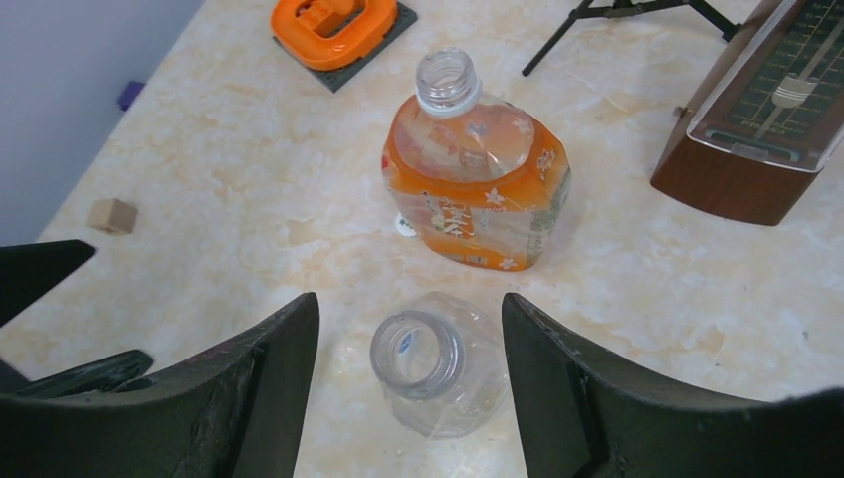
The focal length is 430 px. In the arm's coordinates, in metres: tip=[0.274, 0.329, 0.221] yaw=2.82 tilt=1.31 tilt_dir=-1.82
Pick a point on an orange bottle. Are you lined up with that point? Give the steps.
Orange bottle: at (476, 171)
Where the gripper would land if lowered straight down: (480, 376)
Offset right in the picture: about 0.020 m
Offset up in the picture: about 0.085 m
Picture right, in the arm's axes = (cos(yaw), sin(yaw)) = (cos(2.82), sin(2.82)) = (-0.949, 0.316)
Picture up, in the arm's axes = (-sin(yaw), cos(yaw)) = (-0.316, -0.949)
Move = offset right * picture right + offset up * picture up = 0.020 * (-0.949, 0.316) + 0.085 * (-0.316, -0.949) = (-0.046, -0.074) m
Target = tip + move = (0.274, 0.329) + (-0.046, -0.074) = (0.228, 0.255) m
Length of the move = sqrt((-0.046)^2 + (-0.074)^2) = 0.087 m
Lined up (within 0.02 m)? 0.087 >= 0.02, so no
